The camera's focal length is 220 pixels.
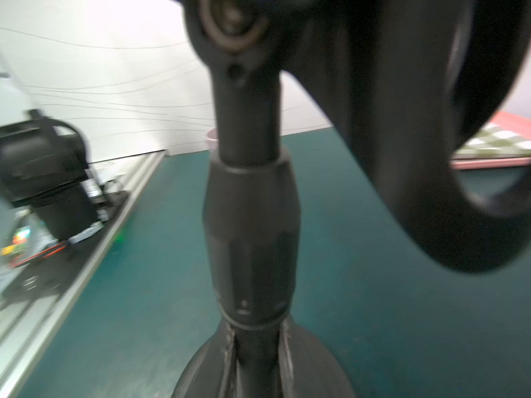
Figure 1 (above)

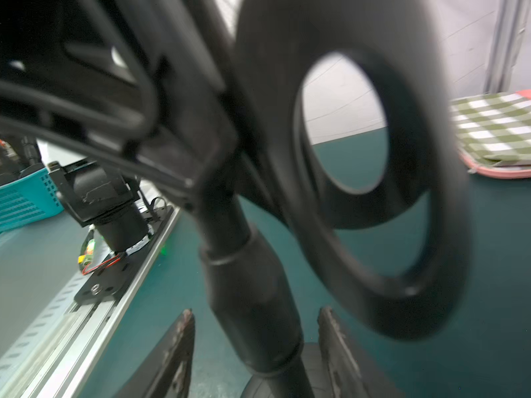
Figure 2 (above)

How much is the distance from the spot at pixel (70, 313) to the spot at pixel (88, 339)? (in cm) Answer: 6.6 centimeters.
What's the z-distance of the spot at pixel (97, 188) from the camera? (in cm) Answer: 27.2 centimeters.
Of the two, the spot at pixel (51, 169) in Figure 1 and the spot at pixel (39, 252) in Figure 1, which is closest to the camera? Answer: The spot at pixel (51, 169) in Figure 1.
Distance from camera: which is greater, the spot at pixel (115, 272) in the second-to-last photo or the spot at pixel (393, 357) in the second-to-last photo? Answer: The spot at pixel (115, 272) in the second-to-last photo.
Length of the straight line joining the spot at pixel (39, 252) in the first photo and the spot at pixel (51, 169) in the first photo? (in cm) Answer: 11.7 centimeters.
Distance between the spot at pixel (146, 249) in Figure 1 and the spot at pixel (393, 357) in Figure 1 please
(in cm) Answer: 27.3 centimeters.
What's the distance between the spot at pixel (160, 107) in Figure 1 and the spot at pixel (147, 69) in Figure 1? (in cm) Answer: 7.6 centimeters.
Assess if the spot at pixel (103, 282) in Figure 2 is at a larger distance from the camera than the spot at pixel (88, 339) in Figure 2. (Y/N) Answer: Y.
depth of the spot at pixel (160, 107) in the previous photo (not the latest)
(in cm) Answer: 52.6 centimeters.
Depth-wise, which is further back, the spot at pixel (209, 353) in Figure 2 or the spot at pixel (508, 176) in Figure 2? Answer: The spot at pixel (508, 176) in Figure 2.
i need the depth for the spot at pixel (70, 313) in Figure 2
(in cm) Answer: 27.2 centimeters.
